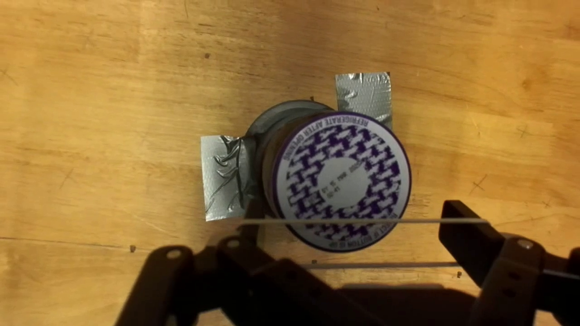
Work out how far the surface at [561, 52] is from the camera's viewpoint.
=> 0.298 metres
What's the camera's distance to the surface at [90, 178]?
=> 0.266 metres
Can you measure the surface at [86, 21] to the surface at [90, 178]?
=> 0.121 metres
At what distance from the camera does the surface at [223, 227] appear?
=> 0.281 metres
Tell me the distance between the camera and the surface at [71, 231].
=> 0.268 metres
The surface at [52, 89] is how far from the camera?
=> 0.258 metres
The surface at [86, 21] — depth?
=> 0.255 metres
